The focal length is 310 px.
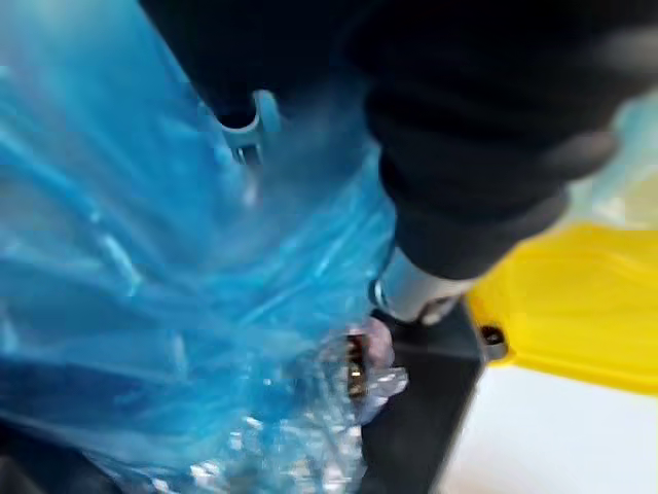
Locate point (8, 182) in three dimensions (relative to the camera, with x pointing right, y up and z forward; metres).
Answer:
(-0.118, 0.027, 0.111)

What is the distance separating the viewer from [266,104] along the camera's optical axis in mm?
82

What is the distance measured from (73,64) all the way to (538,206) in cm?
14.1

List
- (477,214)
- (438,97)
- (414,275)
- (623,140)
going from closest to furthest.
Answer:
(438,97) < (477,214) < (414,275) < (623,140)

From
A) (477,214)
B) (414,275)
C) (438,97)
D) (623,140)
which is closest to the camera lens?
(438,97)

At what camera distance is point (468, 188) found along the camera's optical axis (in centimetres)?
7.0

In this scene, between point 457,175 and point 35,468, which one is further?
point 35,468

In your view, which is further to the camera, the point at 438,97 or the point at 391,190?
the point at 391,190

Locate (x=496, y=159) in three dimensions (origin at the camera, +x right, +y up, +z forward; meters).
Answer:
(0.031, 0.019, 0.061)

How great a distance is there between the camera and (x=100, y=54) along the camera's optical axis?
0.10 metres

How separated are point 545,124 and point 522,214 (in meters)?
0.03

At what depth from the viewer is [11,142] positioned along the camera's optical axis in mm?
105

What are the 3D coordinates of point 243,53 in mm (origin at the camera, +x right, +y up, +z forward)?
(-19, 41, 63)

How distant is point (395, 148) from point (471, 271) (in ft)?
0.16

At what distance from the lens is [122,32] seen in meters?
0.09

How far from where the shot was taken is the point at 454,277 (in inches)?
4.01

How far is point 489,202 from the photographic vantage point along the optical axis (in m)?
0.07

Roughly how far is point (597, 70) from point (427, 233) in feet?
0.16

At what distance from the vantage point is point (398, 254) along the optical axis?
4.25 inches

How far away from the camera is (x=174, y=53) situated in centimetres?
6.4

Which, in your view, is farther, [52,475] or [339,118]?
[52,475]

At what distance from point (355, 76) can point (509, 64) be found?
0.03m
